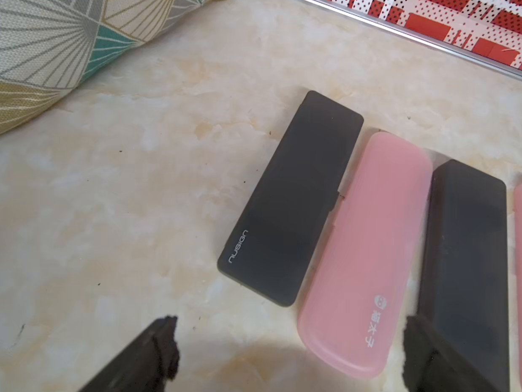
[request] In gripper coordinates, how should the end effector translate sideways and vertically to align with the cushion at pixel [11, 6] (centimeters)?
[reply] left 17.6 / up 9.4
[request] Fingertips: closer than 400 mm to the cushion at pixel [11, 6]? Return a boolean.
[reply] True
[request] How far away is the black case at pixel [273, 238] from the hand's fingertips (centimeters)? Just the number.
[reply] 14.1
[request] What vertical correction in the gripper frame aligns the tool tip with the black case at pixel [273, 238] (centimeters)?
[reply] down 6.5
